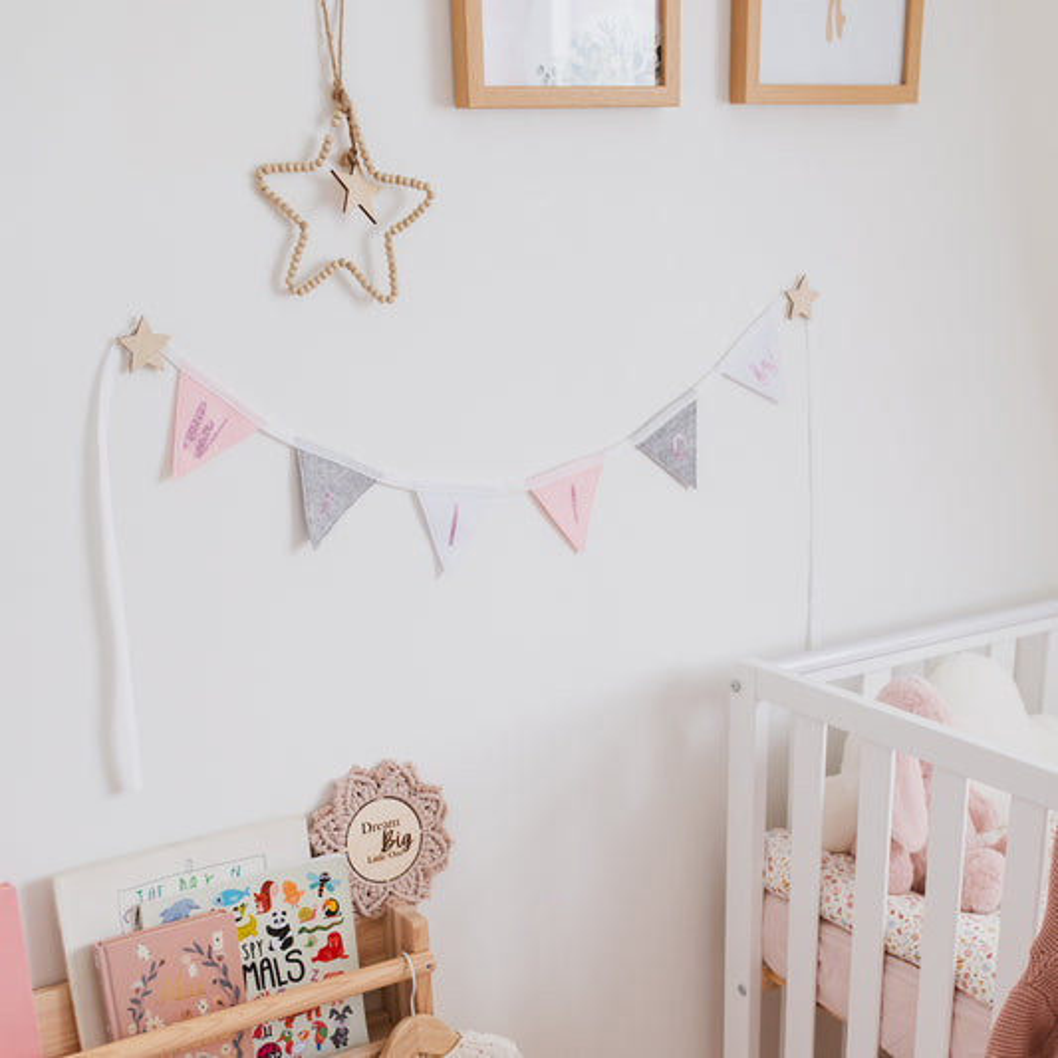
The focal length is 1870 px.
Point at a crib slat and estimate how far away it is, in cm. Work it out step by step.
Position in the image: (802, 884)
Edge pixels: (798, 1055), (806, 717)
Apparent span = sqrt((806 - 798)**2 + (1055 - 717)**2) = 338 px
Real span ~ 42.1 cm
Depth = focal length * real span / apparent span = 1870 * 42.1 / 338 = 232.9 cm
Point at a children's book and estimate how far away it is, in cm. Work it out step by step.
Position in the image: (153, 886)
Edge pixels: (66, 953), (302, 816)
Apparent span = sqrt((302 - 66)**2 + (953 - 816)**2) = 273 px
Real span ~ 31.2 cm
Depth = focal length * real span / apparent span = 1870 * 31.2 / 273 = 213.7 cm
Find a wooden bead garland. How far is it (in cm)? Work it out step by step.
Position in the image: (304, 227)
Edge pixels: (334, 90), (376, 300)
Apparent span = sqrt((376 - 334)**2 + (300 - 90)**2) = 214 px
Real span ~ 24.6 cm
Depth = focal length * real span / apparent span = 1870 * 24.6 / 214 = 215.0 cm
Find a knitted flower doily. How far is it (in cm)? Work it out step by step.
Position in the image: (384, 834)
Edge pixels: (364, 769), (403, 900)
Apparent span = sqrt((403 - 364)**2 + (900 - 769)**2) = 137 px
Real span ~ 16.7 cm
Depth = focal length * real span / apparent span = 1870 * 16.7 / 137 = 227.9 cm
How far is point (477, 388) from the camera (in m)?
2.274
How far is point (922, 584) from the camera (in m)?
2.712
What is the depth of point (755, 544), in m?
2.528
